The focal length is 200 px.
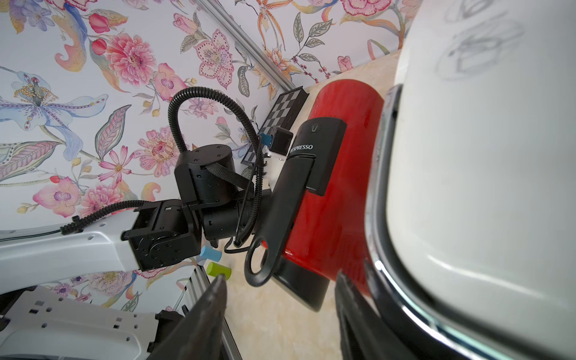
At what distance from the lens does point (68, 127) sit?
0.528m

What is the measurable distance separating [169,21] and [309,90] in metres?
0.489

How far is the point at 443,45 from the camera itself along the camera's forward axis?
0.086 metres

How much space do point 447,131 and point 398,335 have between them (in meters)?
0.063

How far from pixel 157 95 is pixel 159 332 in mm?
585

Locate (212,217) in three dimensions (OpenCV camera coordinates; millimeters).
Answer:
(-86, 52, 253)

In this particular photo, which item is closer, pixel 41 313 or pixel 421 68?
pixel 421 68

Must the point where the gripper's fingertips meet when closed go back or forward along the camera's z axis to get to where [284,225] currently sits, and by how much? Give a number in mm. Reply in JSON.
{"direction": "forward", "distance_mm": 69}

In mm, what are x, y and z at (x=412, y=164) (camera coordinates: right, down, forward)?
(48, -3, 74)

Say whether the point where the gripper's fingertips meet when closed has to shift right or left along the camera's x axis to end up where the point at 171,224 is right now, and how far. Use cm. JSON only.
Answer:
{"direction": "left", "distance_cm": 13.4}

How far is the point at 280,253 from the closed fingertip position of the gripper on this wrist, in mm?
63

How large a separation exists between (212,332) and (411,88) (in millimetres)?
125

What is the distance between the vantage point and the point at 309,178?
17.1 cm

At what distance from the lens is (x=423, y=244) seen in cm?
6.2

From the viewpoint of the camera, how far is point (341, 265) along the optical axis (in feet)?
0.550

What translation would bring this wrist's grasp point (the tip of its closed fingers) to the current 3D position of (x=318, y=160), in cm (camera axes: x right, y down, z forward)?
(3.1, -6.1, 7.9)

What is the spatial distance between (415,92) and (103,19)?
796 mm

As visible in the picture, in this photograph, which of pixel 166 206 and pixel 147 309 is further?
pixel 147 309

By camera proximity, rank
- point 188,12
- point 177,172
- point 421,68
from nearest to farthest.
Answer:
point 421,68 < point 177,172 < point 188,12

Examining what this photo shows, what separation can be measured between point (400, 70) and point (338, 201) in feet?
0.329

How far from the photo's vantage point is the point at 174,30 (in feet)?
2.079

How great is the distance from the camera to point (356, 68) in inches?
22.48

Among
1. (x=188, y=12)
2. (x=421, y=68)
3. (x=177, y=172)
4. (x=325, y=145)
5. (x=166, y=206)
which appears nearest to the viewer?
(x=421, y=68)

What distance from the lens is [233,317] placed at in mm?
458

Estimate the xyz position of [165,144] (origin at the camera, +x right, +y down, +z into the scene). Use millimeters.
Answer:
(-375, -86, 652)

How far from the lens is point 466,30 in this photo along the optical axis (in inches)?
3.15

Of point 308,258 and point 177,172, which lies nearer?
point 308,258
